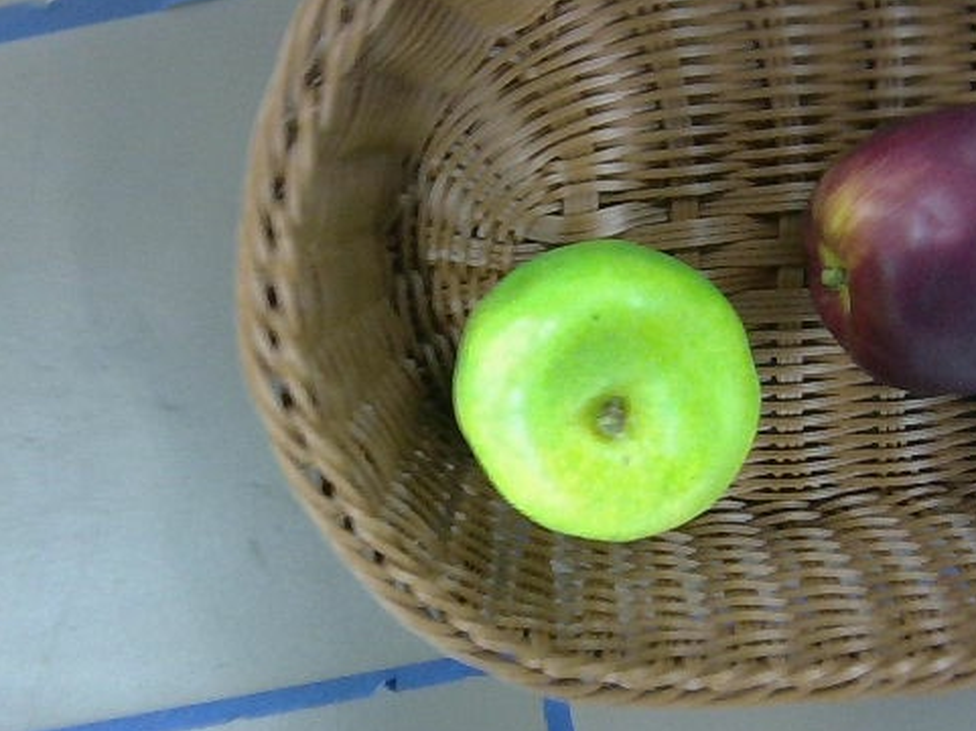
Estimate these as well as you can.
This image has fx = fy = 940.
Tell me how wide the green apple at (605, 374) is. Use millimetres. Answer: 76
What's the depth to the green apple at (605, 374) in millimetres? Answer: 235
